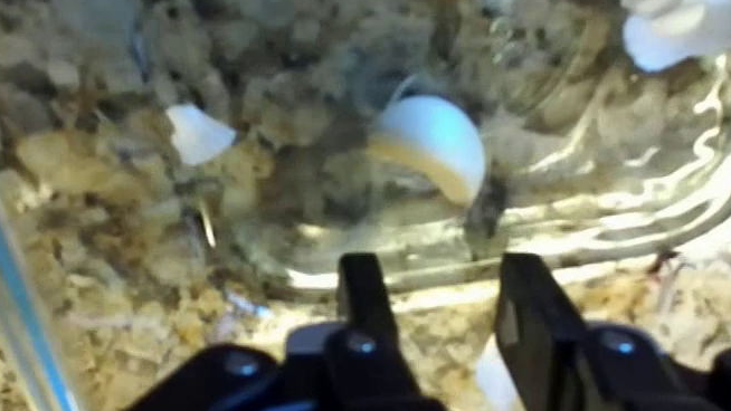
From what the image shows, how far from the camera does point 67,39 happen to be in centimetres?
16.5

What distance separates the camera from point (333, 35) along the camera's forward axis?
0.549 feet

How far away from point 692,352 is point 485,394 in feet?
0.166

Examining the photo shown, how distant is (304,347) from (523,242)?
73 millimetres

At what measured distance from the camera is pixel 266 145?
177mm

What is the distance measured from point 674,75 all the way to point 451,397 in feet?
0.305

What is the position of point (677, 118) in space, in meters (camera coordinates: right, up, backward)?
(0.065, 0.018, -0.179)

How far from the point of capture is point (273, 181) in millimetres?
181

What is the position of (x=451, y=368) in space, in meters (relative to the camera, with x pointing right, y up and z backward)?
(0.021, -0.041, -0.205)

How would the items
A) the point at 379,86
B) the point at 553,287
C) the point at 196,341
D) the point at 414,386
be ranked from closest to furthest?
the point at 414,386 < the point at 553,287 < the point at 379,86 < the point at 196,341

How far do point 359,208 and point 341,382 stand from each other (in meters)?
0.074

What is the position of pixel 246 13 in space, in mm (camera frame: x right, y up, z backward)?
(-24, 38, -165)

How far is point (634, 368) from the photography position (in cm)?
12.3

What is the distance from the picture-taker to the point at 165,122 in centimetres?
17.4

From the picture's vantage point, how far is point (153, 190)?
0.181 meters

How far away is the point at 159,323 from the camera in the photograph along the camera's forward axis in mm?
197

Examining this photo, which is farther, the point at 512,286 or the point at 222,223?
the point at 222,223

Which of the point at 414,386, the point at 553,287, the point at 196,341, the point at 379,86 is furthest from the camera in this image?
the point at 196,341

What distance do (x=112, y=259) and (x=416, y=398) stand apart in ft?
0.352

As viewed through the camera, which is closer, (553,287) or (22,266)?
(553,287)

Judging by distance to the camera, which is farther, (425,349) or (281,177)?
(425,349)

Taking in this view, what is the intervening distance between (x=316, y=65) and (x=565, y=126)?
54 millimetres

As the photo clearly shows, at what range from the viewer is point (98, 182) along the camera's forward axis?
7.08 inches
